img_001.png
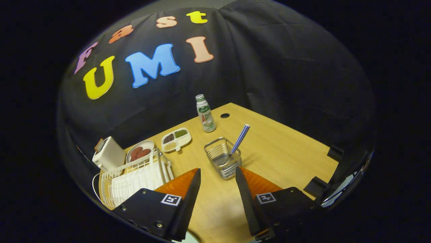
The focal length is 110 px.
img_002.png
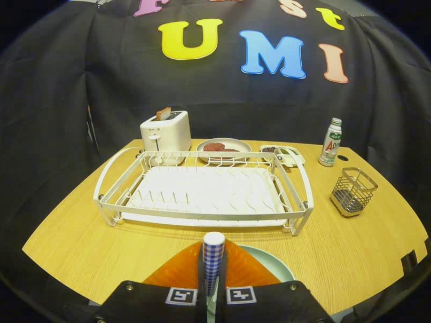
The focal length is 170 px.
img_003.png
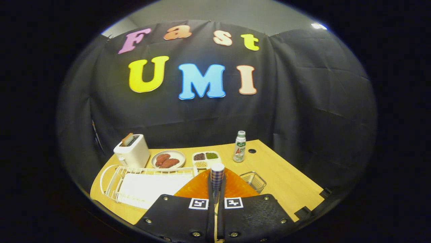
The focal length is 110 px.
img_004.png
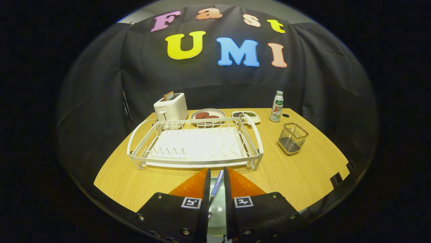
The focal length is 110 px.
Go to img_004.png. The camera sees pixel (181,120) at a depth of 48.7 cm.
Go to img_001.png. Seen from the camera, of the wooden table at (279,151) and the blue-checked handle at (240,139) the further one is the wooden table.
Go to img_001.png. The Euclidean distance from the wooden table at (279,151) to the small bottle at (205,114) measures 34.3 cm.
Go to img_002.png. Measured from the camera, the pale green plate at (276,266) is 21.3 cm away.
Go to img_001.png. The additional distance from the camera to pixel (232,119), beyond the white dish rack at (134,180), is 32.7 cm.
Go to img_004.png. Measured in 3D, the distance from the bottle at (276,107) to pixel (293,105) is 59.4 cm.
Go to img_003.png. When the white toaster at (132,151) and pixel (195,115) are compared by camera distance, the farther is pixel (195,115).
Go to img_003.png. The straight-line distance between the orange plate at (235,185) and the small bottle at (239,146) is 45.8 cm.
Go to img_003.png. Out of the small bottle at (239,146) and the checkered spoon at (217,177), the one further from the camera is the small bottle.
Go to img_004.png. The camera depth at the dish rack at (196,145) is 42.4 cm.
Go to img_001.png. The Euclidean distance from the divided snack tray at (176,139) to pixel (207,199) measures 36.3 cm.
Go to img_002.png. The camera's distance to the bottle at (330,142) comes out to 52.6 cm.
